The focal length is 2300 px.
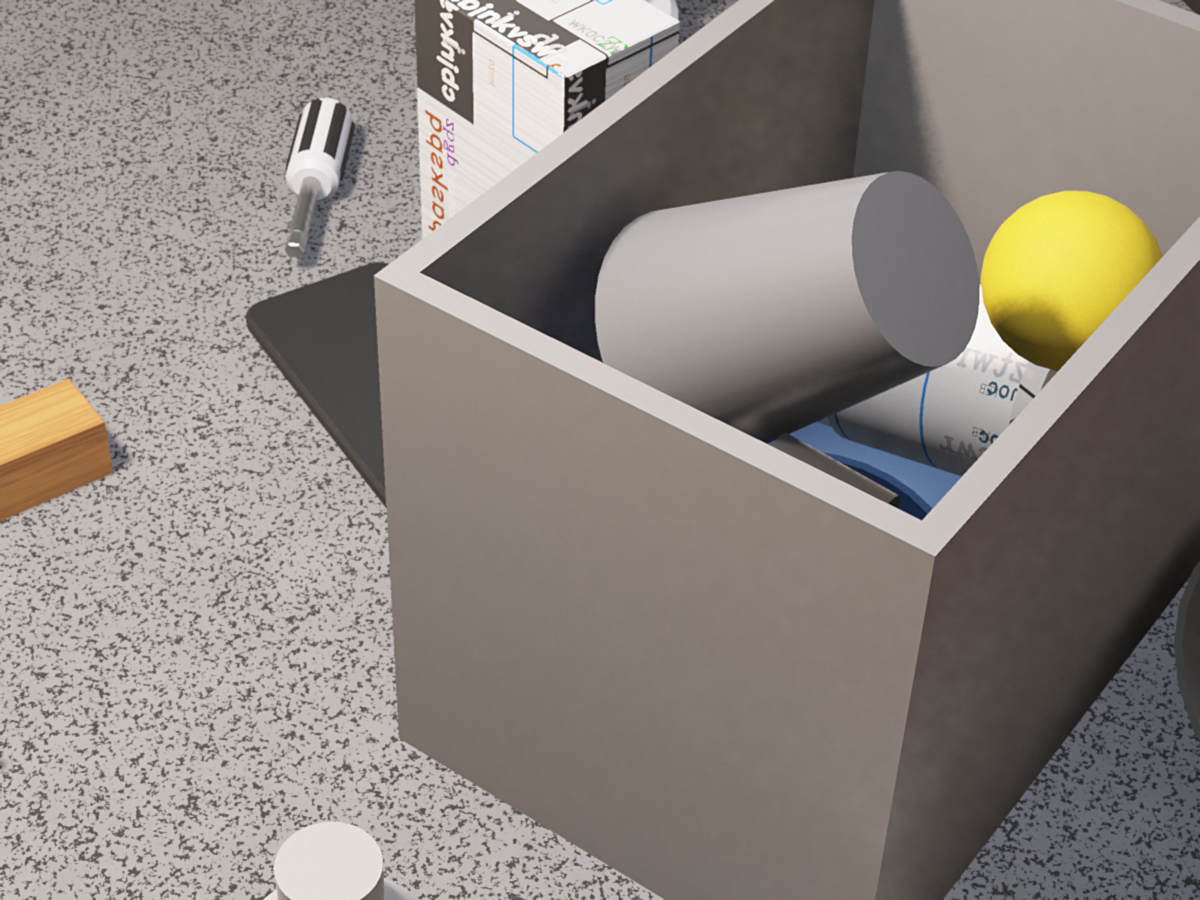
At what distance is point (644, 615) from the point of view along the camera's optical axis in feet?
2.377

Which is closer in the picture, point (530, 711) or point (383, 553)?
point (530, 711)

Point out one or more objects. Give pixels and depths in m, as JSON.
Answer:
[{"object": "ball", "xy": [1062, 272], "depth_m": 0.796}]

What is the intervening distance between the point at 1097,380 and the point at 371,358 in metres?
0.406

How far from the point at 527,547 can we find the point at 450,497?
0.032m

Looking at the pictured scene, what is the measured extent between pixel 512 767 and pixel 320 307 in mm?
291

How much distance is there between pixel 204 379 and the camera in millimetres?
1009

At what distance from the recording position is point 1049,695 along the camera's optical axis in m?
0.815

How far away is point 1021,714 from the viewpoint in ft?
2.599

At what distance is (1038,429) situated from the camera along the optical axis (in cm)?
66.8

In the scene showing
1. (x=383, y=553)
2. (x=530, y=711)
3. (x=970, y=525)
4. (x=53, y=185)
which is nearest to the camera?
(x=970, y=525)

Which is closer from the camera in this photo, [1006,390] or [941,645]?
[941,645]

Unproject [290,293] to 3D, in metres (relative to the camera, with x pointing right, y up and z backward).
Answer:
(-0.140, 0.071, -1.041)

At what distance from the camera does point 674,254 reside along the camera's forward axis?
0.761 meters

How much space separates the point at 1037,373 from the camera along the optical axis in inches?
33.46

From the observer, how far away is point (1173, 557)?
2.922 feet

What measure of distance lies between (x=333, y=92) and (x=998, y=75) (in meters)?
0.407

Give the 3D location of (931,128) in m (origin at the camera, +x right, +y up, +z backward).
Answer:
(0.134, 0.129, -0.927)
